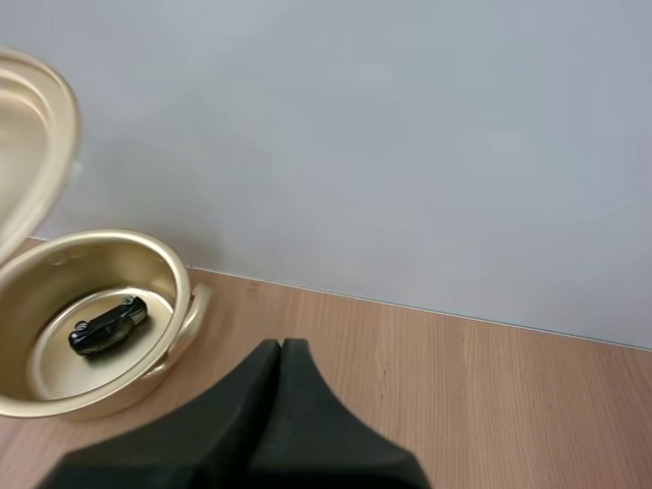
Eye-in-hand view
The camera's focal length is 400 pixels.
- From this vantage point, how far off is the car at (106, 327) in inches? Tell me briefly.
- About 13.3 inches from the camera.
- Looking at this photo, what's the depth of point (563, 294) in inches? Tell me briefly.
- Somewhere near 13.4 inches.
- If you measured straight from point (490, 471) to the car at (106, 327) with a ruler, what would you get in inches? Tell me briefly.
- That's roughly 13.3 inches.
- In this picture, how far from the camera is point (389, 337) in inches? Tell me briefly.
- 14.9 inches or so.
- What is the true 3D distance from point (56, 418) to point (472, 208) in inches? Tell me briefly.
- It's about 14.4 inches.
